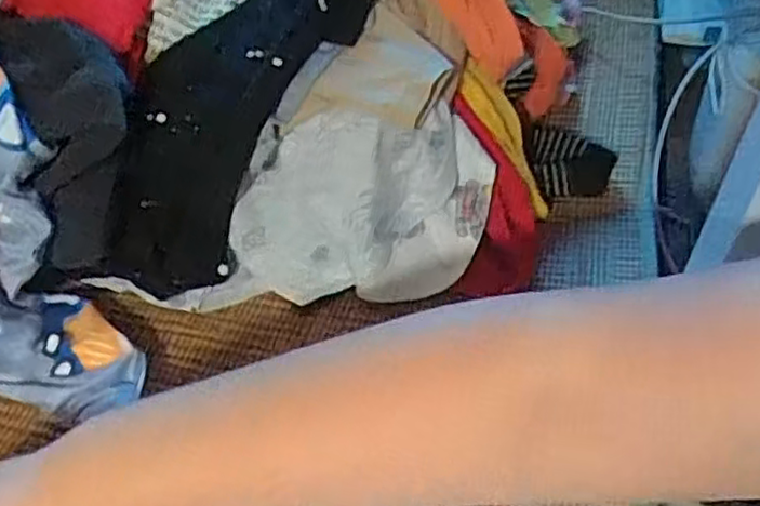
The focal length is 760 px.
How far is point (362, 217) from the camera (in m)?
0.482
